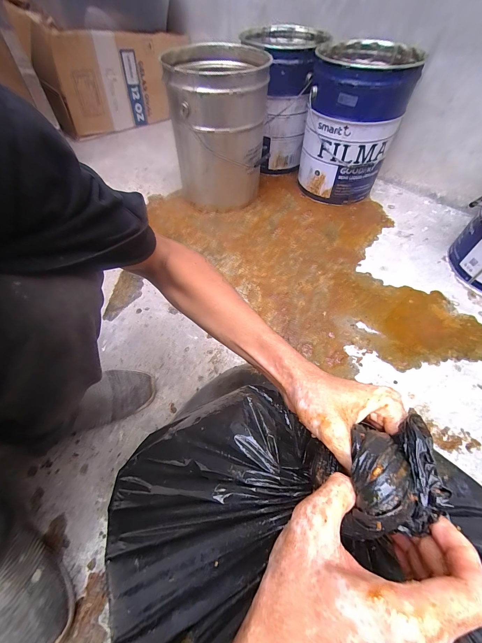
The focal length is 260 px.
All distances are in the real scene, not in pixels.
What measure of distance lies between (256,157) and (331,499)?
0.860m

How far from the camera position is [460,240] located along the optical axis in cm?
71.1

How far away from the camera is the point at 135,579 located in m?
0.253

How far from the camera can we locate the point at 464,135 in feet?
2.438

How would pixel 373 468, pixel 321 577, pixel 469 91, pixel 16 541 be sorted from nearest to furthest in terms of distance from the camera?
1. pixel 321 577
2. pixel 373 468
3. pixel 16 541
4. pixel 469 91

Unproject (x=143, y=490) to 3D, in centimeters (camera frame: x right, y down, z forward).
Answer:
(-10.4, 18.0, 27.7)

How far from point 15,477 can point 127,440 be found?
19.2 cm

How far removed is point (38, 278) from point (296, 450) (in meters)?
0.289

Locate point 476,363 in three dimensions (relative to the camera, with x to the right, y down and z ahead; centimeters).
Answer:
(52.3, 9.4, 57.8)

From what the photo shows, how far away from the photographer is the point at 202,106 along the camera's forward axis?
653 millimetres

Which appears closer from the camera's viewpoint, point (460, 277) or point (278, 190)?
point (460, 277)

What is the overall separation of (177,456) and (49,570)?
0.308 meters

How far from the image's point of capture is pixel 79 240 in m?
0.197

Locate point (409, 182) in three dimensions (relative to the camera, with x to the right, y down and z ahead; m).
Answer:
(0.585, -0.482, 0.903)

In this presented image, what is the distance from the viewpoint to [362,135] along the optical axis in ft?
2.348

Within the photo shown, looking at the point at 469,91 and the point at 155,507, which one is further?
the point at 469,91

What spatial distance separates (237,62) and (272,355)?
0.891 m

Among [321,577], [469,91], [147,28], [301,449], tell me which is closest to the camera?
[321,577]

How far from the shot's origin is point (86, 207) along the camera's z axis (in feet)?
0.628

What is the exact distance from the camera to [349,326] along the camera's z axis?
63.4 centimetres

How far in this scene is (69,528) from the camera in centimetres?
42.0

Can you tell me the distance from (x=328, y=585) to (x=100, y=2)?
1600 mm

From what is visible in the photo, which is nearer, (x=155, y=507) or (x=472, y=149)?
(x=155, y=507)
